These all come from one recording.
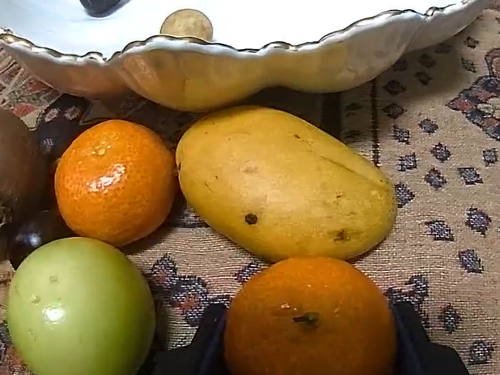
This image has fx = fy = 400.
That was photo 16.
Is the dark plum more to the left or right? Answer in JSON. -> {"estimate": "left"}
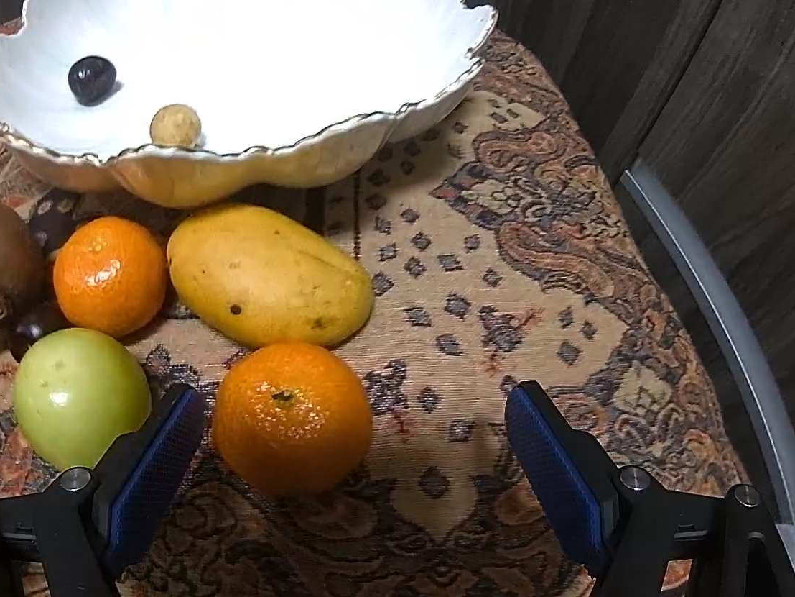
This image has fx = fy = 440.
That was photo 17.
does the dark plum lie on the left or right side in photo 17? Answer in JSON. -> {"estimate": "left"}
